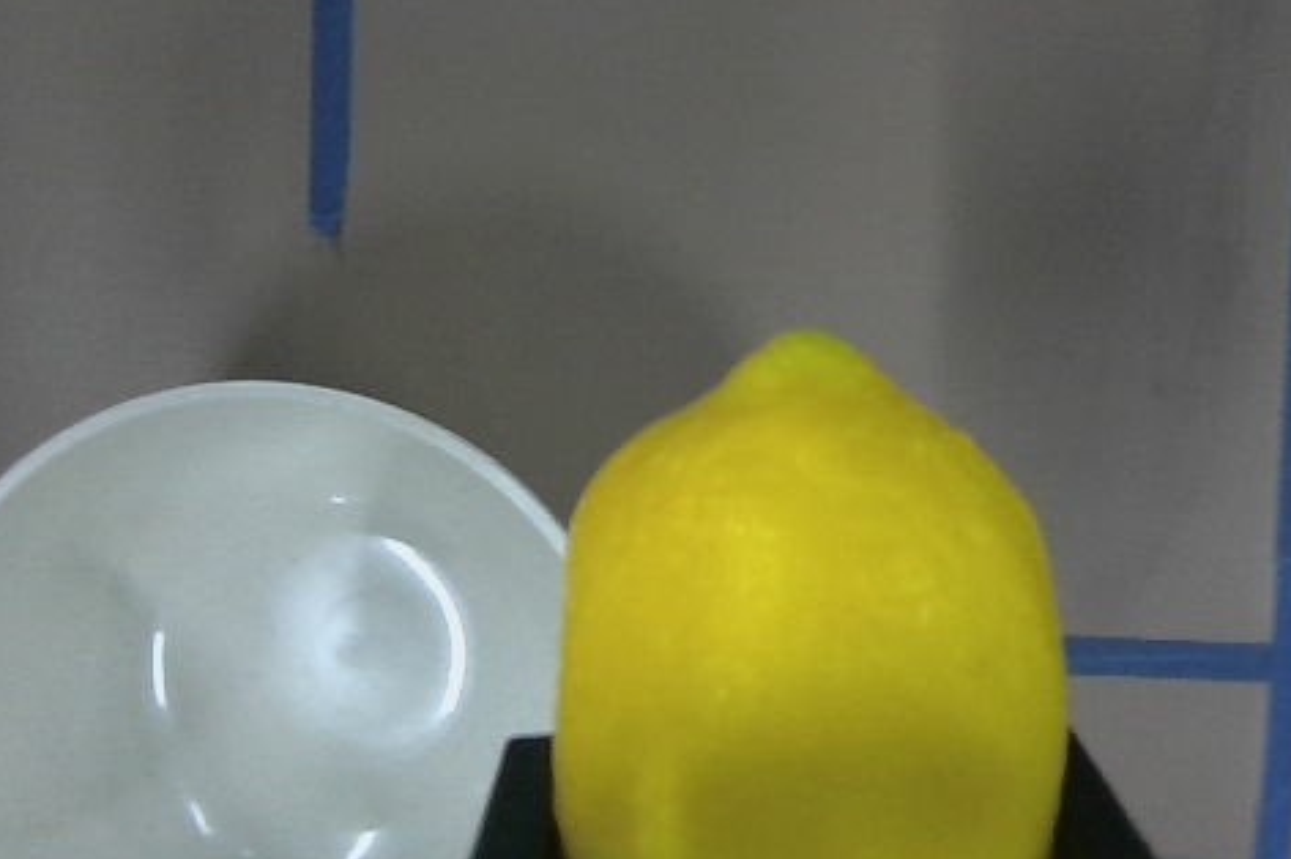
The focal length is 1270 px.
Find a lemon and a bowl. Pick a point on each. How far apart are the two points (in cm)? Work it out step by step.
Lemon: at (810, 737), depth ≈ 12.0 cm
Bowl: at (228, 655), depth ≈ 32.3 cm
Difference in the image plane ≈ 13.6 cm
Depth difference = 32.3 - 12.0 = 20.3 cm
Total distance = √(difference in the image plane² + depth difference²) = √(13.6² + 20.3²) = 24.4 cm
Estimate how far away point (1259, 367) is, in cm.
31.6
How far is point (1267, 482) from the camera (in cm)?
31.8
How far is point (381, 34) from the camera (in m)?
0.311
